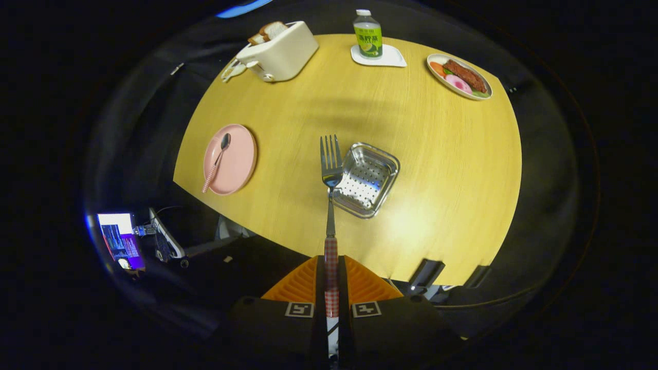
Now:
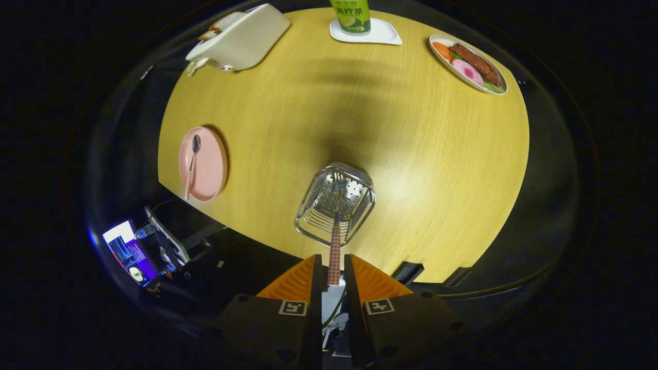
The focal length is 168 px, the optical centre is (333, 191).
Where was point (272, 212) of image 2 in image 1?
[293, 207]
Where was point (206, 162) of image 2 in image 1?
[233, 159]
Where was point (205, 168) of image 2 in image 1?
[230, 165]
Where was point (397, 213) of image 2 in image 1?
[413, 204]
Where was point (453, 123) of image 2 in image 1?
[451, 127]
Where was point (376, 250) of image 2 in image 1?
[395, 246]
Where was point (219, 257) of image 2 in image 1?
[222, 255]
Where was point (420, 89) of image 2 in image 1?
[422, 103]
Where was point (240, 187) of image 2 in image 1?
[264, 183]
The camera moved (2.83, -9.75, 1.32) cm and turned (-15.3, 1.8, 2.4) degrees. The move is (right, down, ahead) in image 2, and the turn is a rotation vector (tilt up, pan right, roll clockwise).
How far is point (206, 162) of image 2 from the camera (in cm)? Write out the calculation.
In image 1: (233, 159)
Lens distortion: too large to triangulate
Depth by eye ≈ 32.0 cm
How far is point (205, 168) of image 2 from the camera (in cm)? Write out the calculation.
In image 1: (230, 165)
Lens distortion: too large to triangulate
Depth by eye ≈ 32.7 cm
